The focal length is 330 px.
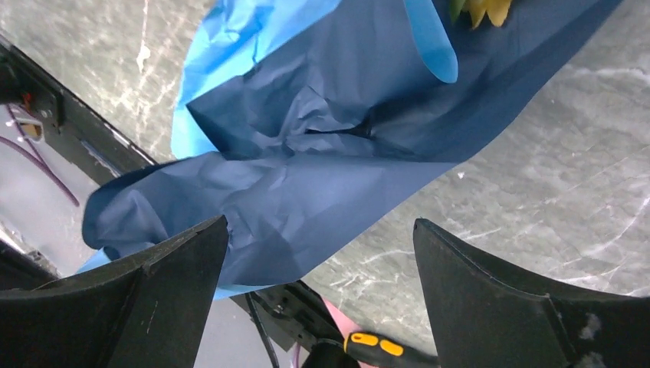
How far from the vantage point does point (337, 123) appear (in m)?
0.222

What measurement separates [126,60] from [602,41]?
1.432ft

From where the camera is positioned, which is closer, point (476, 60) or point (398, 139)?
point (476, 60)

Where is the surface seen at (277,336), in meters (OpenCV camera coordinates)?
(-0.071, 0.206, 0.441)

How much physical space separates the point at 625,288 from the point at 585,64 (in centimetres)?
15.9

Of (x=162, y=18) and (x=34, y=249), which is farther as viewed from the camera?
(x=34, y=249)

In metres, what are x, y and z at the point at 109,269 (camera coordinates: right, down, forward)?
(-0.058, 0.023, 0.086)

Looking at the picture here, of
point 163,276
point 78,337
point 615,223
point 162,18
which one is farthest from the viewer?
point 162,18

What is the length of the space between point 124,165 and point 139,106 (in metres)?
0.108

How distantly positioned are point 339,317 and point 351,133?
237 millimetres

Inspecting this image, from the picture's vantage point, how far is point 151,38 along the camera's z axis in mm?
345

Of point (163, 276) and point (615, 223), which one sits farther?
point (615, 223)

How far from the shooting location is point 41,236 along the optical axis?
2.373 ft

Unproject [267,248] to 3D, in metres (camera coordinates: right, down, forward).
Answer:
(-0.033, 0.035, 0.174)

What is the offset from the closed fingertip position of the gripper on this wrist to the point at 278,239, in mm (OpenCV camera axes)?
(-22, 11, 24)

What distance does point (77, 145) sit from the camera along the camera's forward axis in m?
0.491

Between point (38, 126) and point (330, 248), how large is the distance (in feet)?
1.950

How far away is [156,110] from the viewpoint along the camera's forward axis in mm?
384

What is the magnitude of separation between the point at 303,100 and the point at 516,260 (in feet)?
0.671

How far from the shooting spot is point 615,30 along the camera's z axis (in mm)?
182

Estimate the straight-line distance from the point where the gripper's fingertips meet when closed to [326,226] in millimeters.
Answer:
21

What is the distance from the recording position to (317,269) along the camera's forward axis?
1.196 feet

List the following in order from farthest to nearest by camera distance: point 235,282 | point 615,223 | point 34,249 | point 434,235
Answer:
point 34,249, point 615,223, point 235,282, point 434,235

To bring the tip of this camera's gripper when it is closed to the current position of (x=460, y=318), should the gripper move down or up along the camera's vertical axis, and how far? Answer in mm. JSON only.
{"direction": "down", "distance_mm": 20}

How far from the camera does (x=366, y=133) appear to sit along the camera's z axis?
24.0 centimetres

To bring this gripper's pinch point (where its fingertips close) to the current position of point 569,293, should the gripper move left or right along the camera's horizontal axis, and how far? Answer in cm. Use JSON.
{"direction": "right", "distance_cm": 5.3}

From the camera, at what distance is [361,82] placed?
0.184m
